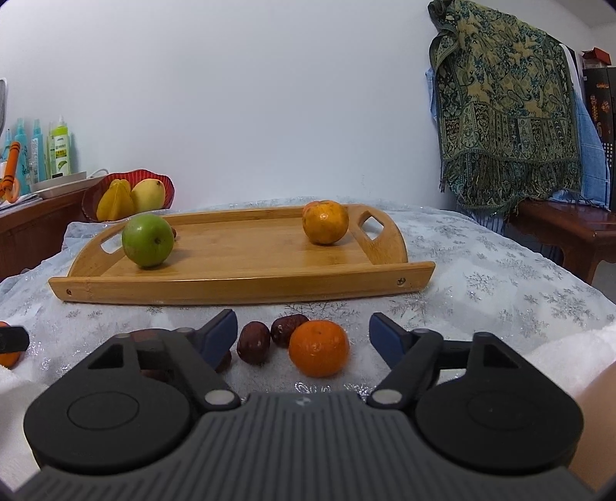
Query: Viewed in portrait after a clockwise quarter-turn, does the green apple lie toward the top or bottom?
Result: top
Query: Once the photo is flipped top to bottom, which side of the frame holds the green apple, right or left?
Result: left
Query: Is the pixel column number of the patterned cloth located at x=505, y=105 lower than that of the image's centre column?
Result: no
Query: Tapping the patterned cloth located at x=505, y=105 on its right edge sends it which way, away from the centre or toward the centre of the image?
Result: toward the centre
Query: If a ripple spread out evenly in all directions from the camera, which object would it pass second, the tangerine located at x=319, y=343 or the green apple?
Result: the green apple
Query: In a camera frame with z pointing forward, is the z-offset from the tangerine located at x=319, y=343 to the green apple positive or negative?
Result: positive
